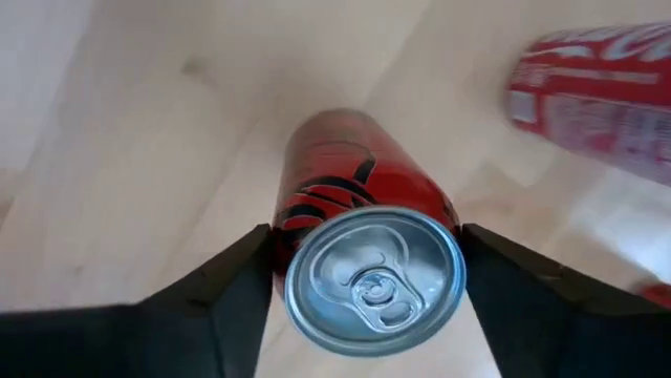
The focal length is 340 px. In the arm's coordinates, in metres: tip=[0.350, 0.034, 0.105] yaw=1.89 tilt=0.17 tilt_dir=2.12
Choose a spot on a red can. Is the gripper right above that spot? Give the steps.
Red can: pixel (361, 227)
Spot straight below the gripper: (366, 246)
Offset right in the image: about -0.005 m
Offset up in the image: about 0.013 m
Image right, in the arm's axes = (cos(yaw), sin(yaw)) = (cos(1.89), sin(1.89)) = (-0.314, 0.949)
Image up, in the arm's axes = (-sin(yaw), cos(yaw)) = (-0.949, -0.314)
Move = offset right * image right + offset up * image up = -0.005 * (-0.314, 0.949) + 0.013 * (-0.949, -0.314) = (-0.011, -0.009) m
Target = tip + move = (0.350, 0.034) + (-0.011, -0.009) = (0.339, 0.025) m
Distance to move = sqrt((-0.011)^2 + (-0.009)^2) = 0.014 m
Lined up (within 0.02 m)? 0.014 < 0.02, so yes
